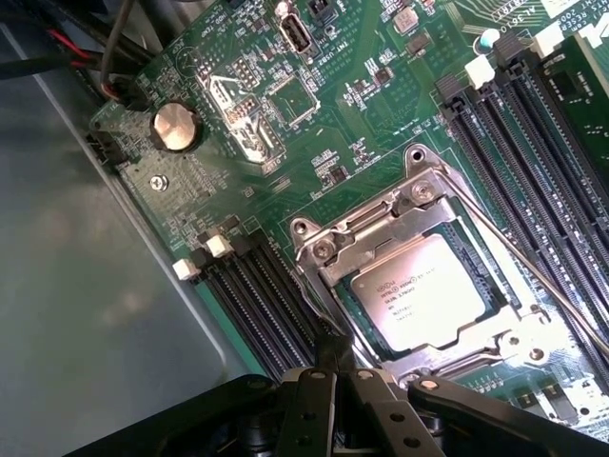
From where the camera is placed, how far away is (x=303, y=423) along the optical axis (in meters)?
0.08

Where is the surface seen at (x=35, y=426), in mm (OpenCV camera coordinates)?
(-74, 53, 102)

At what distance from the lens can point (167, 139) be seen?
165 mm

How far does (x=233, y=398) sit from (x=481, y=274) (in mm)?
106

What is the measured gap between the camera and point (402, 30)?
5.39 inches

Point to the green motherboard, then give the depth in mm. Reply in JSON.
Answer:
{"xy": [285, 144], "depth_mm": 158}

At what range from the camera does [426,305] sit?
0.497 ft

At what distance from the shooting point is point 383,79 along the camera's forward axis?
0.14 m

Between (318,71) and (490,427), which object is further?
(318,71)

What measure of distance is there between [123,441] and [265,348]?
0.11 metres

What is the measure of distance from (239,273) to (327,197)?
5.4cm

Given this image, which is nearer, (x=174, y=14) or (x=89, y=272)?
(x=89, y=272)

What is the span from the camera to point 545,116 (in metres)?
0.13

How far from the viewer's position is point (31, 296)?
0.389 ft

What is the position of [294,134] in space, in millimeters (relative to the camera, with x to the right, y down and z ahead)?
(-4, -41, 157)

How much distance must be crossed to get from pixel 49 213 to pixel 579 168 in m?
0.20

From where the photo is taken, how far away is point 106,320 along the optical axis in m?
0.14
